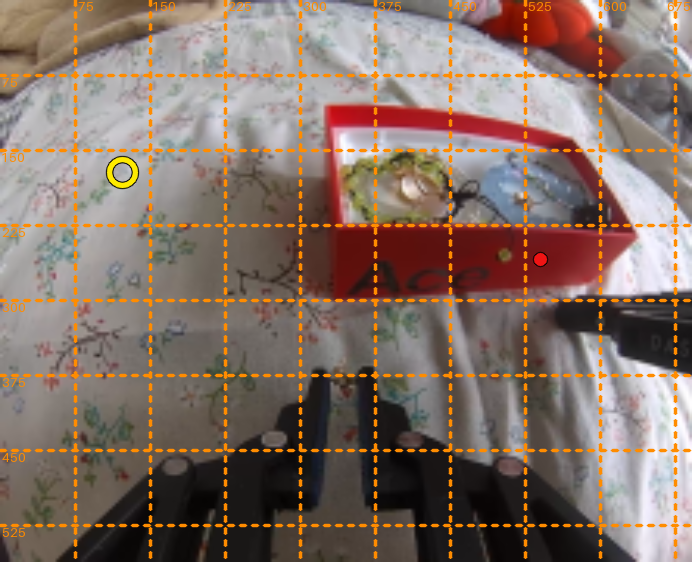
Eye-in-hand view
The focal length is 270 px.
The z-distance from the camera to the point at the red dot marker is 14.3 cm.
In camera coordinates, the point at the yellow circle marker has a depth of 18.2 cm.
